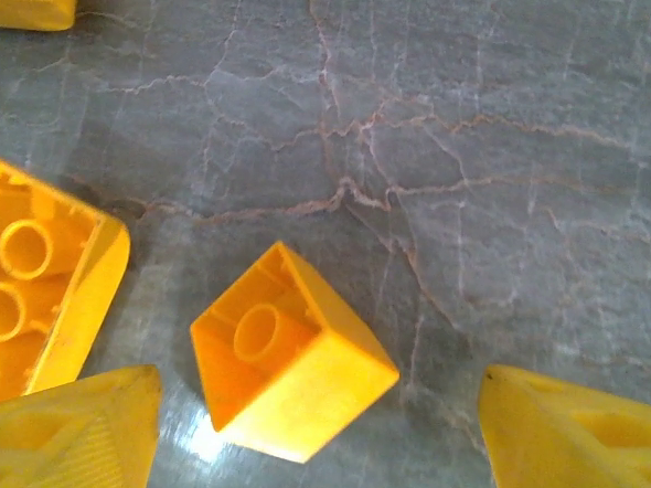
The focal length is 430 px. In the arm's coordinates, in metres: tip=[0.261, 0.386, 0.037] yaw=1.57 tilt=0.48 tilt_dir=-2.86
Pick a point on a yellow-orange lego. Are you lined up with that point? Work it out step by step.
Yellow-orange lego: pixel (290, 362)
Going straight down, the gripper lands at: (320, 386)
Gap right in the image ≈ -0.004 m
Gap up in the image ≈ 0.009 m
Image right, in the arm's axes = (cos(yaw), sin(yaw)) = (cos(1.57), sin(1.57)) = (0.001, 1.000)
Image up, in the arm's axes = (-sin(yaw), cos(yaw)) = (-1.000, 0.001)
Move = gap right × image right + gap up × image up = -0.004 × (0.001, 1.000) + 0.009 × (-1.000, 0.001) = (-0.009, -0.004) m
Target = tip + move = (0.261, 0.386) + (-0.009, -0.004) = (0.252, 0.382) m
Length of the move = √((-0.009)² + (-0.004)²) = 0.010 m
Lined up (within 0.02 m)? 0.010 < 0.02, so yes
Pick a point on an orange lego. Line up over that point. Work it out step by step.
Orange lego: pixel (43, 255)
Going straight down, the gripper lands at: (320, 386)
Gap right in the image ≈ -0.066 m
Gap up in the image ≈ 0.028 m
Image right, in the arm's axes = (cos(yaw), sin(yaw)) = (cos(1.57), sin(1.57)) = (0.001, 1.000)
Image up, in the arm's axes = (-sin(yaw), cos(yaw)) = (-1.000, 0.001)
Move = gap right × image right + gap up × image up = -0.066 × (0.001, 1.000) + 0.028 × (-1.000, 0.001) = (-0.028, -0.066) m
Target = tip + move = (0.261, 0.386) + (-0.028, -0.066) = (0.233, 0.320) m
Length of the move = √((-0.028)² + (-0.066)²) = 0.072 m
Lined up before moving (within 0.02 m)? 0.072 ≥ 0.02, so no
